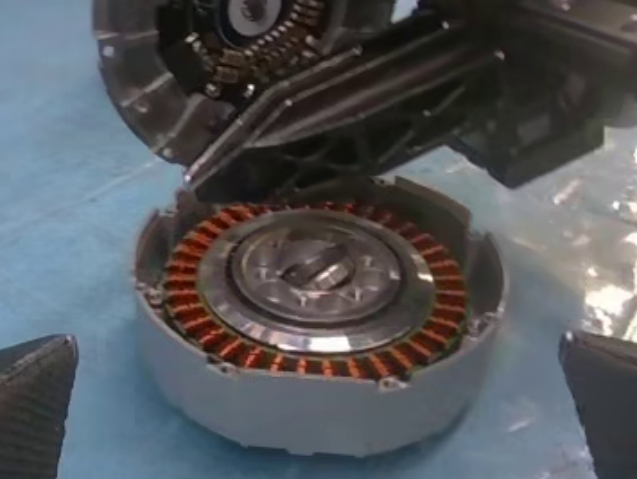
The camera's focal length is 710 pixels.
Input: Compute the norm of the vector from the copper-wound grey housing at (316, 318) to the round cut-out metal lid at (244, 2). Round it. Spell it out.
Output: Eight centimetres
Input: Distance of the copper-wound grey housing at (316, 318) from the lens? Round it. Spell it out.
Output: Sixteen centimetres
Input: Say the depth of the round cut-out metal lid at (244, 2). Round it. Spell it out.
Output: Eighteen centimetres
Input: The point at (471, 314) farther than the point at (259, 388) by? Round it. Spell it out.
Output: Three centimetres
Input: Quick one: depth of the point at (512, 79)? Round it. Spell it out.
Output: Sixteen centimetres
